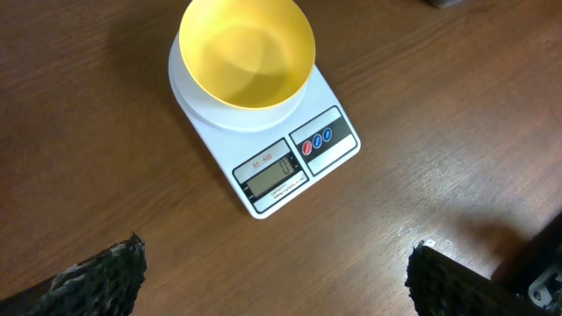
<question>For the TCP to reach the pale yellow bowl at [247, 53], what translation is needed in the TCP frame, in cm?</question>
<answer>3.5 centimetres left; 4.1 centimetres up; 23.9 centimetres forward.</answer>
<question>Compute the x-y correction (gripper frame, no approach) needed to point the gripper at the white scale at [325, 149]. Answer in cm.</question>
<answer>5.0 centimetres right; 6.1 centimetres down.</answer>
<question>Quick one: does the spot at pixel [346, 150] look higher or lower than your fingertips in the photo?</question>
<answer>Higher.</answer>
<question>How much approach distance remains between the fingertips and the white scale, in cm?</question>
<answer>22.5 centimetres.</answer>
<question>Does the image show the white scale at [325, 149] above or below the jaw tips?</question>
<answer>Above.</answer>
